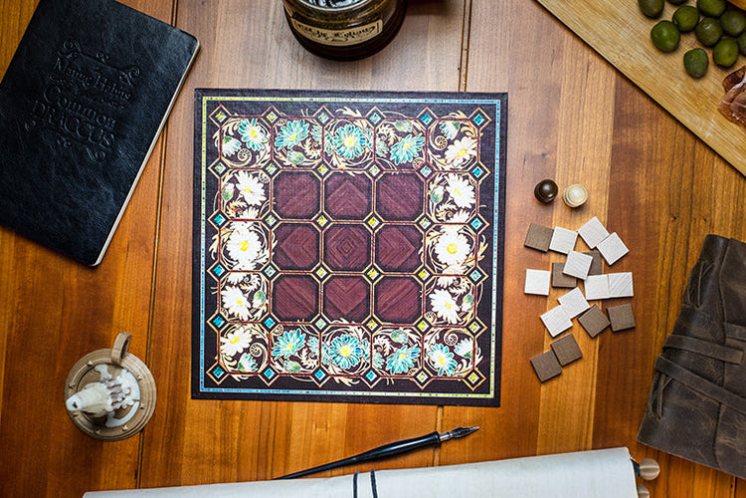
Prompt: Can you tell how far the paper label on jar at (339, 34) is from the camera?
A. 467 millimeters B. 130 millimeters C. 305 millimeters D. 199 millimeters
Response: A

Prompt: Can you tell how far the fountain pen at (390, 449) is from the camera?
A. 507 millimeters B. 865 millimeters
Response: A

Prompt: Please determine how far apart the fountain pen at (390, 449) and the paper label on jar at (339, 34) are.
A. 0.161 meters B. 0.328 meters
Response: B

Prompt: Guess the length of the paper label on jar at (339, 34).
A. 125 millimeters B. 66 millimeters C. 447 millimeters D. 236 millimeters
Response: B

